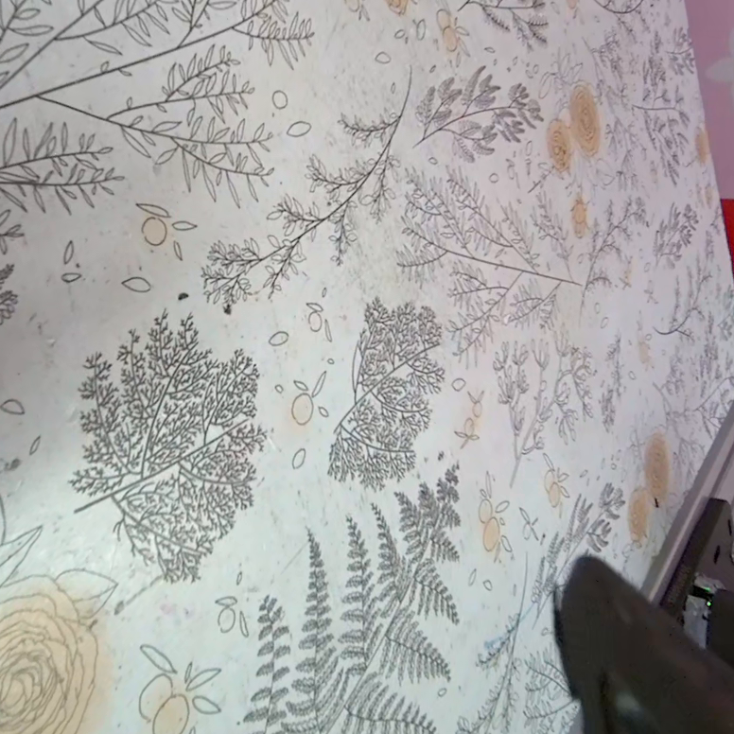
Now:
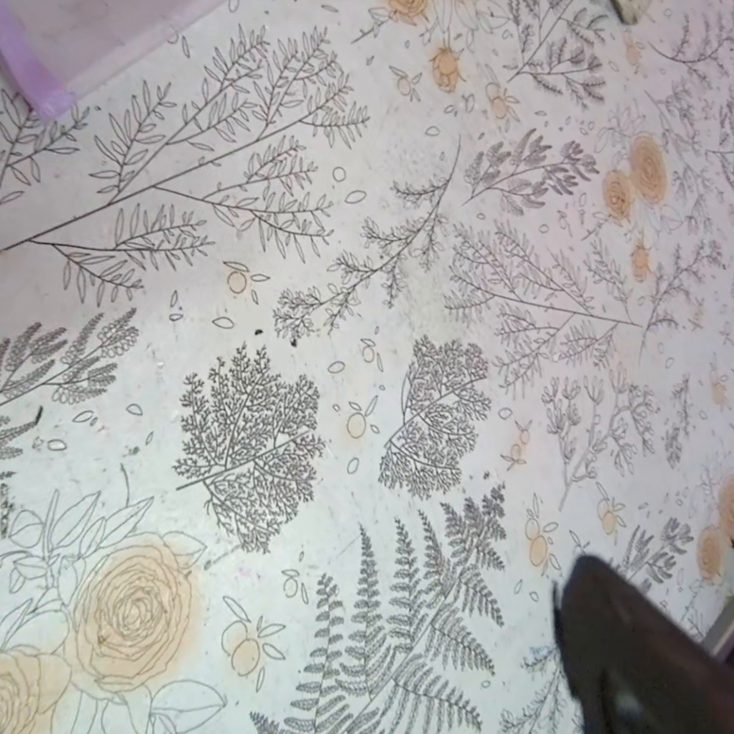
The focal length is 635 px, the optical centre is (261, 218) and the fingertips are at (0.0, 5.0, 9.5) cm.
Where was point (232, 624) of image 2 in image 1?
[153, 680]
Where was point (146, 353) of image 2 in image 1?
[28, 327]
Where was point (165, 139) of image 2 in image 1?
[52, 32]
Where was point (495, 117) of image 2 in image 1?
[445, 49]
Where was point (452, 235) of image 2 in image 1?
[404, 181]
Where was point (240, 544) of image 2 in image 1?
[162, 573]
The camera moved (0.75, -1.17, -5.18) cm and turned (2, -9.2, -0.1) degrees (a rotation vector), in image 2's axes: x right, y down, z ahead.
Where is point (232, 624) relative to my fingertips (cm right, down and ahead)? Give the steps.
Same point in image 1: (153, 680)
Lens distortion: small
With the camera's turn undone = (153, 680) rotated by (-2, 9.2, 0.1) degrees = (254, 708)
Shift in y = 708 - 624 = 84 px
Pixels from centre = 708 - 218 = 490 px
Depth = (focal length × move down - pixels from centre × move ahead) / shift = (635 × (-1.17) - 490 × (-5.18)) / 84 = (-742.95 - (-2538.2)) / 84 = 1795.25 / 84 = 21.4 cm
Right of the camera ≈ -0.9 cm
Down from the camera ≈ 12.8 cm
Offset = (right, down, depth) - fingertips = (-0.9, 12.8, 21.4) - (0.0, 5.0, 9.5) = (-0.9, 7.8, 11.9) cm
Between the fingers? no
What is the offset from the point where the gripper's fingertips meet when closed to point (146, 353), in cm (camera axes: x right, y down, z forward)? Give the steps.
Same point in image 1: (28, 327)
Lens distortion: small
With the camera's turn undone = (28, 327) rotated by (-2, 9.2, 0.1) degrees = (137, 344)
Shift in x = 137 - 146 = -9 px, too small to triangulate
Depth by eye ≈ 20.0 cm
Right of the camera ≈ -3.6 cm
Down from the camera ≈ 3.9 cm
Offset = (right, down, depth) - fingertips = (-3.6, 3.9, 20.0) - (0.0, 5.0, 9.5) = (-3.6, -1.1, 10.5) cm
Between the fingers? no
